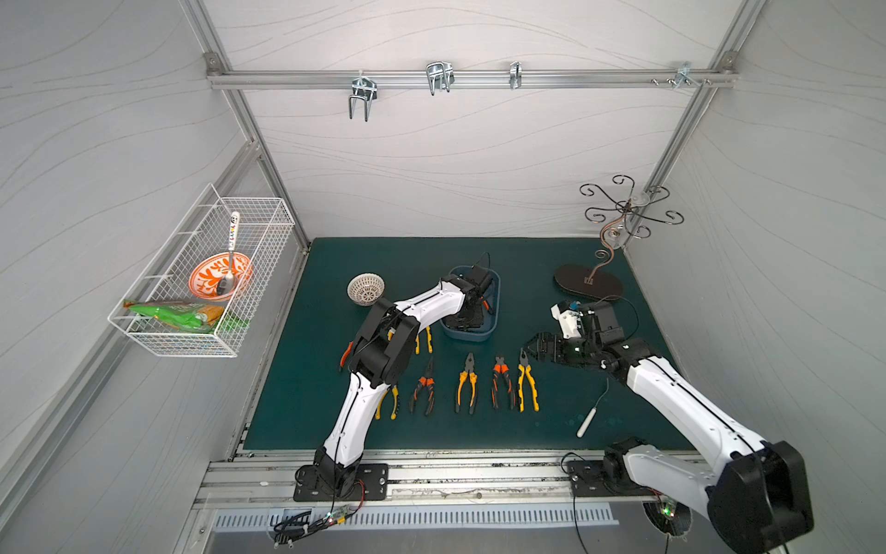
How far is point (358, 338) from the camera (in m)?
0.599
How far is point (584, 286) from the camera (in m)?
1.102
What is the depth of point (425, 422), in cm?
83.5
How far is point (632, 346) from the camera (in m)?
0.601
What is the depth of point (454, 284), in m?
0.753
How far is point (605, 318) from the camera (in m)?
0.653
